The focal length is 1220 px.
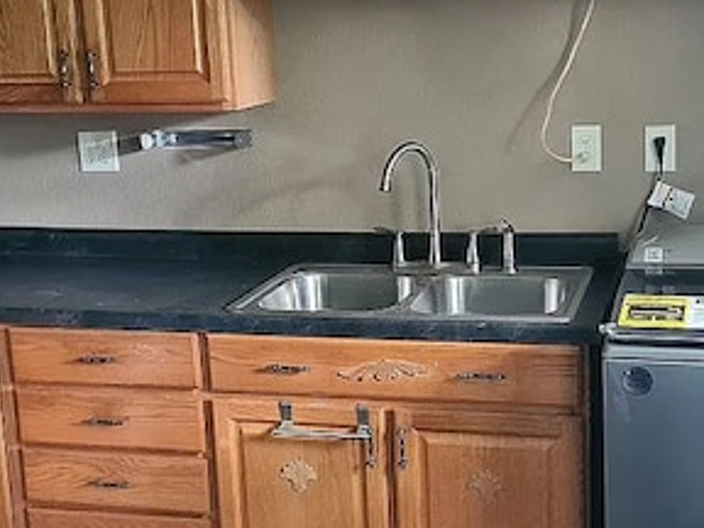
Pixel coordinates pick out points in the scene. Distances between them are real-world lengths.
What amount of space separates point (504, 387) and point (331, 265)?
766 millimetres

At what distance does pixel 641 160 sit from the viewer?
2961mm

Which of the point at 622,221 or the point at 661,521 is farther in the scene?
the point at 622,221

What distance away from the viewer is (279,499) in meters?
2.77

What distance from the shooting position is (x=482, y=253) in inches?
121

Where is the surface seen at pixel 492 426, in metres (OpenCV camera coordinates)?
(0.30, 0.35, 2.59)

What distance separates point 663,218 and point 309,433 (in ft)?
3.35

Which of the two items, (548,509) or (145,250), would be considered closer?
(548,509)

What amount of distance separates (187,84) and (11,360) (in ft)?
2.58

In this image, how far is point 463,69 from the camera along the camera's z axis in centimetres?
304

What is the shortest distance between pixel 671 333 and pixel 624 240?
2.55 feet

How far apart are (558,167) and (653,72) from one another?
322 millimetres

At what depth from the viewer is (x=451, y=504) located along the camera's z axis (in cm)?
265

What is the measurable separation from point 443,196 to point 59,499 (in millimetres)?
1215

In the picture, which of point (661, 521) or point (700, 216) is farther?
point (700, 216)

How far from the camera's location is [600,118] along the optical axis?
2.97m

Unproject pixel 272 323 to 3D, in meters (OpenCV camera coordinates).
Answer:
(-0.18, 0.13, 2.69)

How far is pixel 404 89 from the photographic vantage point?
10.1ft

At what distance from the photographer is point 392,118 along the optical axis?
311cm

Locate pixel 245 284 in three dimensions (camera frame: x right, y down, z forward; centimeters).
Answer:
(-26, 5, 302)

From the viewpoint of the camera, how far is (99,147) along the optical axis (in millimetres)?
3372

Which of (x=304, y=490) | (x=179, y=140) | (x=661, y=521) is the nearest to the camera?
(x=661, y=521)

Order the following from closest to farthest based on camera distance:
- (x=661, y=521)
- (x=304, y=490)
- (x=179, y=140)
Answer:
1. (x=661, y=521)
2. (x=304, y=490)
3. (x=179, y=140)
